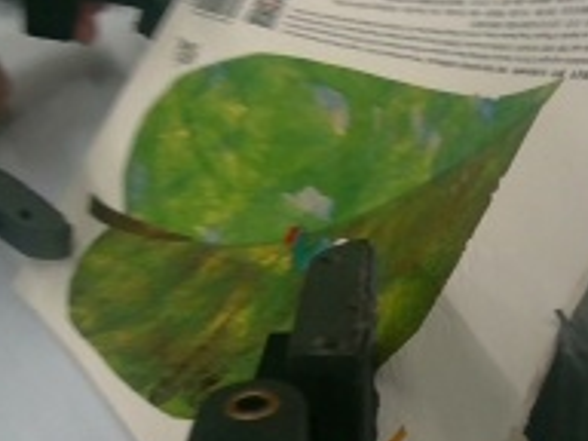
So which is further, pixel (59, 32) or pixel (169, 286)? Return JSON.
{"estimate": "pixel (59, 32)"}

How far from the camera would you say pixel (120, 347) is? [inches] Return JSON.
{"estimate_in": 7.4}

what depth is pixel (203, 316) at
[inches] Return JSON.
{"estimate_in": 6.8}

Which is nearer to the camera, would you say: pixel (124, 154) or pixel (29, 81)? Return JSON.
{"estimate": "pixel (124, 154)"}

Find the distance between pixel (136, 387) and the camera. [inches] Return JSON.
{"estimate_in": 7.0}

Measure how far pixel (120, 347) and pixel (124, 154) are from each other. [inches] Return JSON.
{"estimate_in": 2.6}

